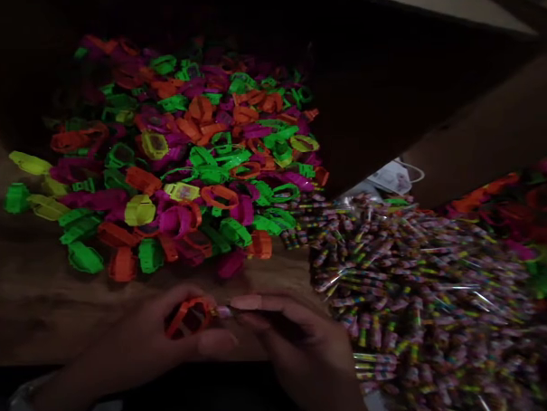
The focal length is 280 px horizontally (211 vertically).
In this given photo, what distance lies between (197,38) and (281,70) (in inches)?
8.20

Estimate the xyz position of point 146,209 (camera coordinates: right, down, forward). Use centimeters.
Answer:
(-16.7, 0.7, 35.1)

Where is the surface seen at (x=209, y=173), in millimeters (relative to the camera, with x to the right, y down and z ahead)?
(-102, -68, 447)

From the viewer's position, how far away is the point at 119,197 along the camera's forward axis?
1.174 ft

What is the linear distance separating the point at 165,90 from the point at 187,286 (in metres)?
0.481

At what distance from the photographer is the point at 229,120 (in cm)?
54.7

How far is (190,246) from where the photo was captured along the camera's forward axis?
35.7 cm

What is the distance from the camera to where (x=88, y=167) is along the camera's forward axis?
36.9 cm

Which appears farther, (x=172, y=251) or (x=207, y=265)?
(x=207, y=265)

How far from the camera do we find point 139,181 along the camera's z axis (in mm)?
369

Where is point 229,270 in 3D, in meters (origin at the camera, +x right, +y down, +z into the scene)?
(-0.060, 0.117, 0.378)

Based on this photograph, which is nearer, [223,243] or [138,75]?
[223,243]

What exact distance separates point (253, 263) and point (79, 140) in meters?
0.376

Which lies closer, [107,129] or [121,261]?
[121,261]

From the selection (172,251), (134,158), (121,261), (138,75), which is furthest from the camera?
(138,75)

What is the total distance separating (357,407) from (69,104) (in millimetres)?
644

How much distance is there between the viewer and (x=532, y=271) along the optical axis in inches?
25.93

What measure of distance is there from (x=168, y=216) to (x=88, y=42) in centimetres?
51.2

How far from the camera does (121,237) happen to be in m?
0.336

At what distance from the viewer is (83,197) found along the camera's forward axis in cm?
33.4

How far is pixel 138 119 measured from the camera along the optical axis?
446 millimetres

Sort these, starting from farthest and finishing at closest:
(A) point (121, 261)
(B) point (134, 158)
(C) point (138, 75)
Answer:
(C) point (138, 75) → (B) point (134, 158) → (A) point (121, 261)

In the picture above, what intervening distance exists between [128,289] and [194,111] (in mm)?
402
